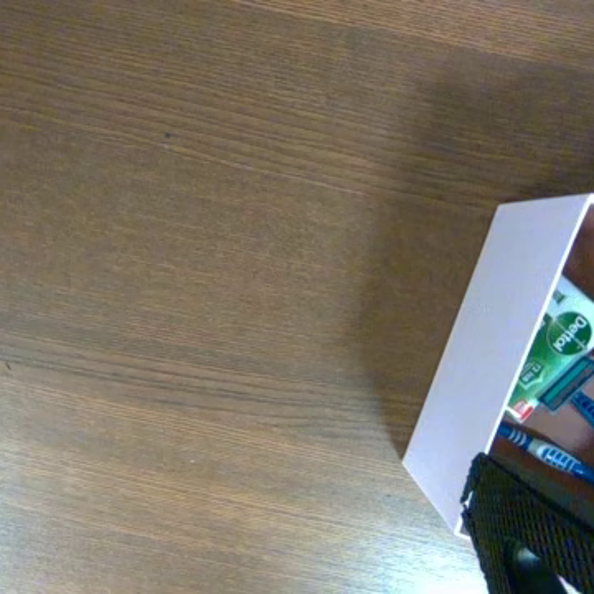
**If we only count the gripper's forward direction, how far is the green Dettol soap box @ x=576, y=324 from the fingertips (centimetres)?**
around 22.1 cm

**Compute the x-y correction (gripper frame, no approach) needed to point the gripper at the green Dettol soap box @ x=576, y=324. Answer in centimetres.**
right 22.3 cm and down 8.8 cm

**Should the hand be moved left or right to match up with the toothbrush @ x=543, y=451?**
right

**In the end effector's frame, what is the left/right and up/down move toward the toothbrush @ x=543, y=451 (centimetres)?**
right 22.3 cm and down 18.2 cm

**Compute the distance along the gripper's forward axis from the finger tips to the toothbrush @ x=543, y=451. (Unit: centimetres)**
around 21.1 cm

